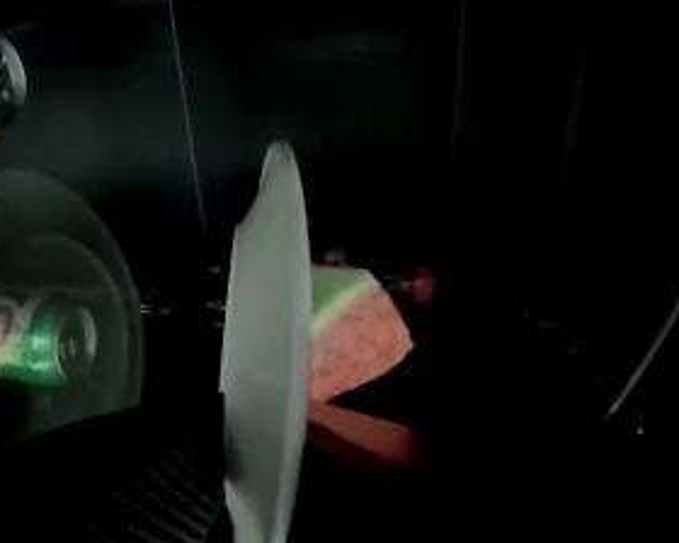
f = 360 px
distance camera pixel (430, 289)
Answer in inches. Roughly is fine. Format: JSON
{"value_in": 10}
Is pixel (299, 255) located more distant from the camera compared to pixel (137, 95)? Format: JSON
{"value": false}
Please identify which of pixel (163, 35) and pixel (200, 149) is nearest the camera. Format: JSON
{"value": "pixel (163, 35)"}
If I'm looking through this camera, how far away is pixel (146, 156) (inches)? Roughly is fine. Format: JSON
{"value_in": 8}
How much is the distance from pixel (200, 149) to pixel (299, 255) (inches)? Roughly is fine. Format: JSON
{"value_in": 7}
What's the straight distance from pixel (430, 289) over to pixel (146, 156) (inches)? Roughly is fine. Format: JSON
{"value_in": 8}
